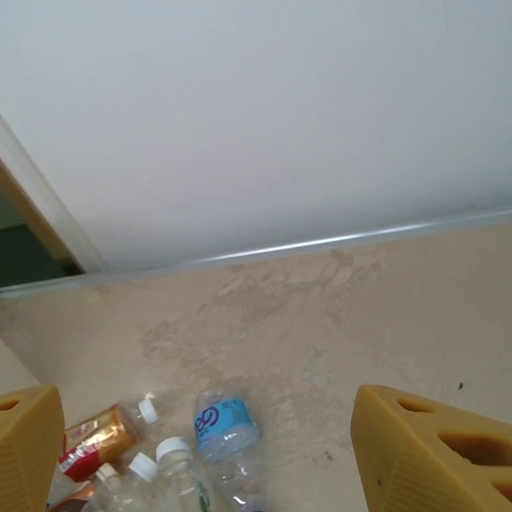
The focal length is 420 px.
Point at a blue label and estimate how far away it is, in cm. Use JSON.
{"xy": [224, 415], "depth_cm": 47.4}
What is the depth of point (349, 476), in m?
0.430
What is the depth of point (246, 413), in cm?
48.2
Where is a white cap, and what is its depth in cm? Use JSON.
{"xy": [170, 445], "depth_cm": 47.4}
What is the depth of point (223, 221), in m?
0.812
